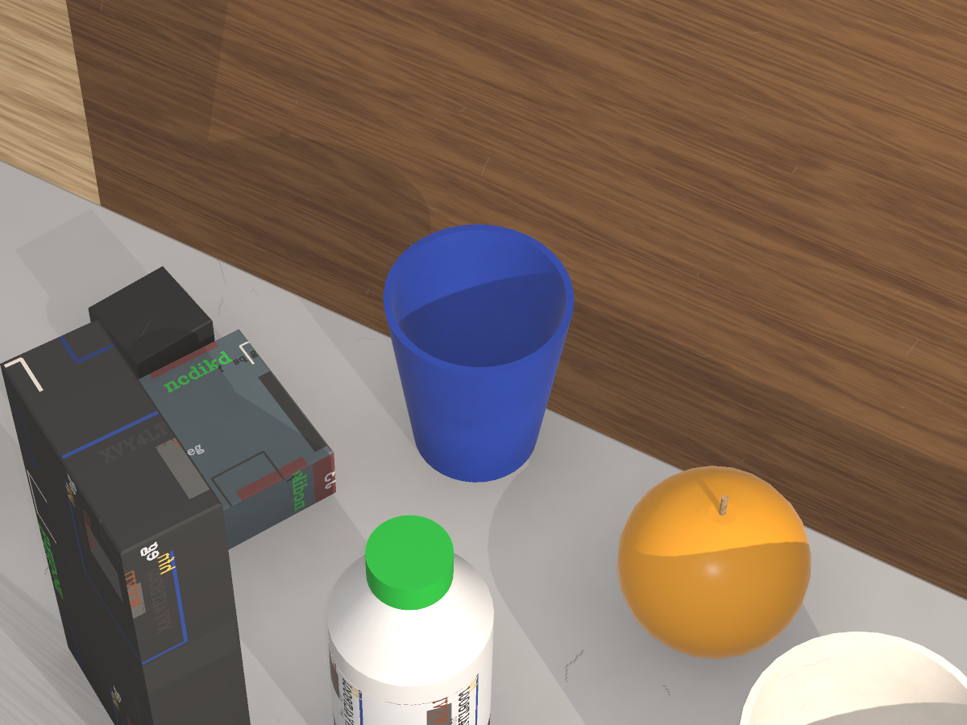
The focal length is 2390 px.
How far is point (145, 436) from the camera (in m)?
0.767
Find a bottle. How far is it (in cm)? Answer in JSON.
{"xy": [410, 631], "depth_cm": 81.5}
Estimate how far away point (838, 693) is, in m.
0.846
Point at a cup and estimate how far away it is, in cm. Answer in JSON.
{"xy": [477, 324], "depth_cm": 98.4}
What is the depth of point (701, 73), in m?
1.172
